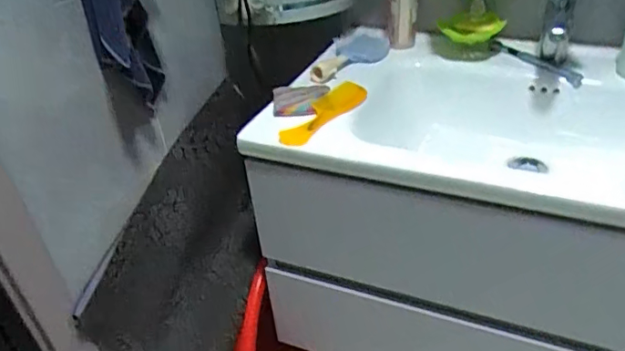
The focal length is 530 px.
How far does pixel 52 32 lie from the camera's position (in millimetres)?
761

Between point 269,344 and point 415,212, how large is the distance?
0.47m

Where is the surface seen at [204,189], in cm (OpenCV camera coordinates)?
(-20.0, 2.6, 99.3)

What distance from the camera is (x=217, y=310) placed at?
0.96 metres

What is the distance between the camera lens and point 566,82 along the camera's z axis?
0.85 metres

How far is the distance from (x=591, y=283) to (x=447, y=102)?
37.4cm

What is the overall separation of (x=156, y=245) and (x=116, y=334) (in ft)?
0.51

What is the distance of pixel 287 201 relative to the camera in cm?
84.6

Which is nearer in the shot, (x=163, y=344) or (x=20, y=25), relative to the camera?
(x=20, y=25)

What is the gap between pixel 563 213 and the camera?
0.61m

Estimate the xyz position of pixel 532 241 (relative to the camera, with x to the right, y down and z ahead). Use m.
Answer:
(0.278, 0.083, 0.663)

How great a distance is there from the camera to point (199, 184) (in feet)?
3.23

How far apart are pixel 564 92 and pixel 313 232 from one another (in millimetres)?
461

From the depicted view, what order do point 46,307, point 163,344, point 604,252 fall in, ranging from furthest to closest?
point 163,344, point 46,307, point 604,252

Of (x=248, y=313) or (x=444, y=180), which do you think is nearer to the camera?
(x=444, y=180)

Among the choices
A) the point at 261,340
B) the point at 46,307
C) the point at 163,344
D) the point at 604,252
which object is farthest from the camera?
the point at 261,340

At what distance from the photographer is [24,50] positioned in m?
0.81

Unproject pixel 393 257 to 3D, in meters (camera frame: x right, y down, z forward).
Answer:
(0.128, 0.130, 0.836)

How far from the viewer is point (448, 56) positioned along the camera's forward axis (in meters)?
0.93

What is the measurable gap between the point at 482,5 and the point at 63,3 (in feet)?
2.06

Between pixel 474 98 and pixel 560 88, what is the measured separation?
13.4cm

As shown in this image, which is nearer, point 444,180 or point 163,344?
point 444,180

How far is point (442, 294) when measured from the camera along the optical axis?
815 mm
